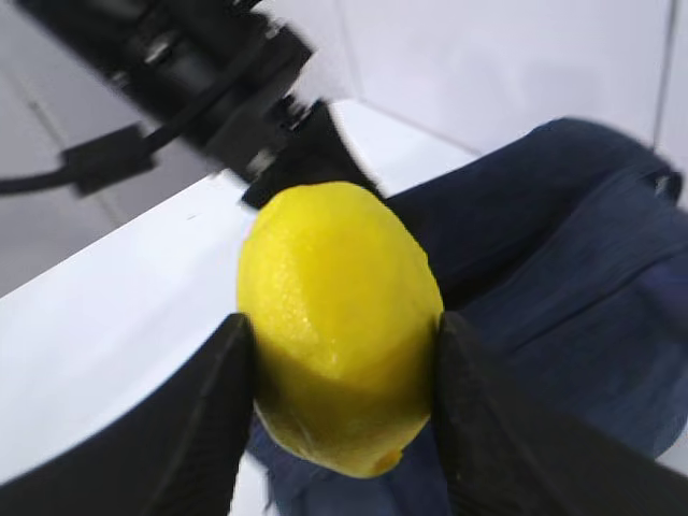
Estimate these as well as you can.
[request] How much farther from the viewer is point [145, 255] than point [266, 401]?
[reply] 20.5 inches
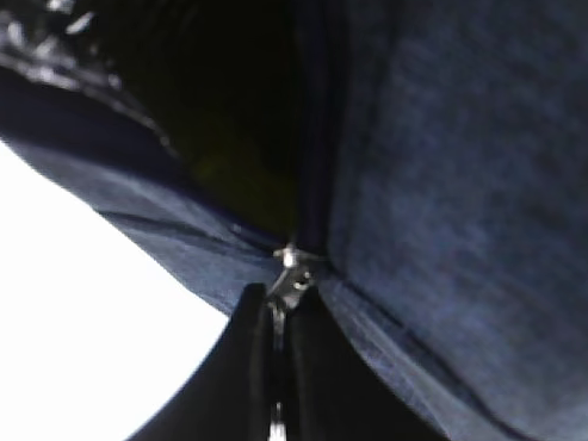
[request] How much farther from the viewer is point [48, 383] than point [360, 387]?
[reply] 5.2 inches
